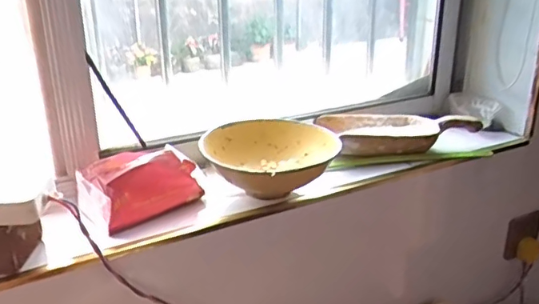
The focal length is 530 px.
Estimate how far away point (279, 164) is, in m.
0.714
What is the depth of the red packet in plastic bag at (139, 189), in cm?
70.7
